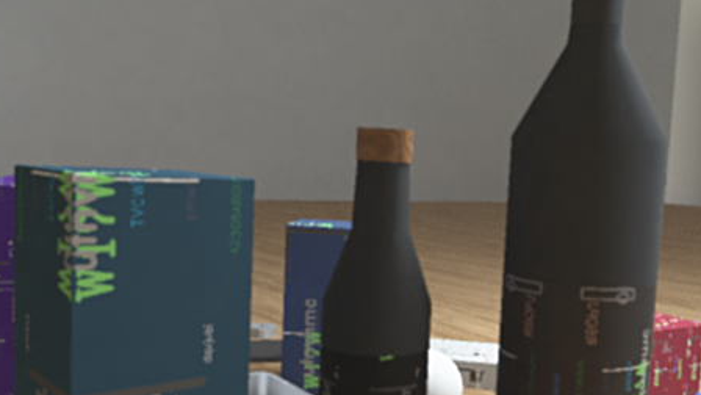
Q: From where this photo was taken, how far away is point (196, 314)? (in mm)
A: 314
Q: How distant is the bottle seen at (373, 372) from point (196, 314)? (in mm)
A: 122
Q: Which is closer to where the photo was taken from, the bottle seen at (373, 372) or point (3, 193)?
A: bottle seen at (373, 372)
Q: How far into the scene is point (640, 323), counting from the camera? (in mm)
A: 407
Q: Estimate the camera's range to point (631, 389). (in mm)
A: 407
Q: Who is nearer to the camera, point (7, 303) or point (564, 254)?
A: point (564, 254)
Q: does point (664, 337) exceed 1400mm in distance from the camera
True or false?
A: false
